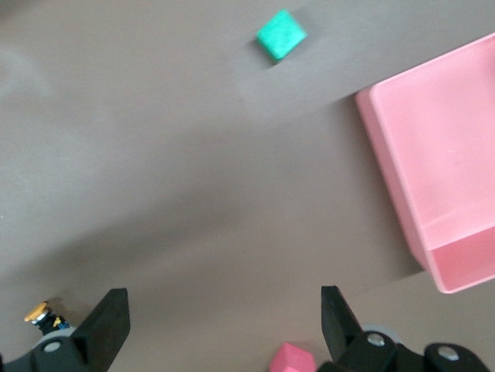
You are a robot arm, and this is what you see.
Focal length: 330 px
**Question:** Should the end effector go left or right so it's aligned with the pink bin @ (389, 150)?
[1] right [2] left
**Answer:** [1]

**Question:** Advance the TCP 40 centimetres along its approach direction: would it remain short of the pink bin @ (389, 150)?
[1] No [2] Yes
**Answer:** [1]

**Question:** Teleop check: in the wrist view, should I jog up or down to line up with the pink bin @ (389, 150), and how far?
[1] 5.7 centimetres up [2] 5.7 centimetres down
**Answer:** [1]

